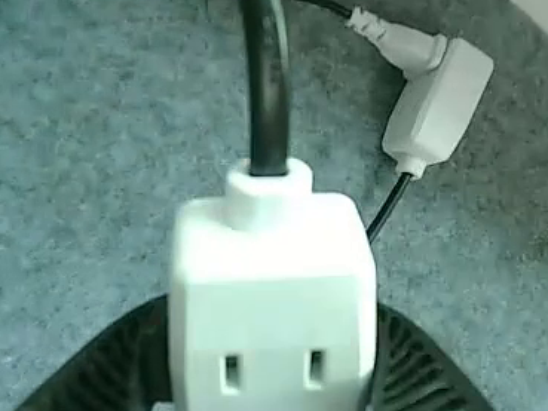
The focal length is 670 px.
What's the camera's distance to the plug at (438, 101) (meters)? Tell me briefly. Seen from the camera, the plug at (438, 101) lies at a depth of 0.252 meters.
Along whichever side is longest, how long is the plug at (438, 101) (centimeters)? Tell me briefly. The estimated length of the plug at (438, 101) is 5.7 centimeters.
